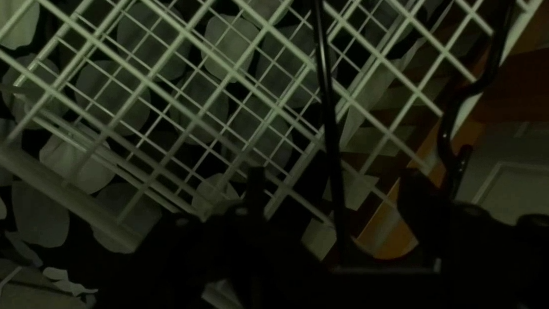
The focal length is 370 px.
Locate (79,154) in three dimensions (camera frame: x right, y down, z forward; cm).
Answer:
(-25.1, 0.0, 46.5)

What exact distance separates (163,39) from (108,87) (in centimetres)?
9.3

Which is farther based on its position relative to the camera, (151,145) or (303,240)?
(303,240)

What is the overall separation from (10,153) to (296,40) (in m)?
0.432

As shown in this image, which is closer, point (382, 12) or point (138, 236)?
point (138, 236)

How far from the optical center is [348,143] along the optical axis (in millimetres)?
605

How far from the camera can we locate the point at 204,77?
48.6 cm

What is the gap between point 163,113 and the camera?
18.24 inches

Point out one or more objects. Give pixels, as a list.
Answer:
- black hanger [327, 97]
- white wire rack [42, 179]

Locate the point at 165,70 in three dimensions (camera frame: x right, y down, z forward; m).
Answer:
(-0.142, -0.110, 0.472)

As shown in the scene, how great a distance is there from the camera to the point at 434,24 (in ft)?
1.868

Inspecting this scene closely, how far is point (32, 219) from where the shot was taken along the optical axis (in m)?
0.464

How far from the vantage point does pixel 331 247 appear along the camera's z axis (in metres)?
0.505

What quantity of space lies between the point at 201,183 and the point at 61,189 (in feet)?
1.166

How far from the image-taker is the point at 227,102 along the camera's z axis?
500 mm

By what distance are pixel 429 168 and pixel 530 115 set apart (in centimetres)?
29.4

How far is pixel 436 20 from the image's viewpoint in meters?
0.569

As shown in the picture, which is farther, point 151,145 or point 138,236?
point 151,145
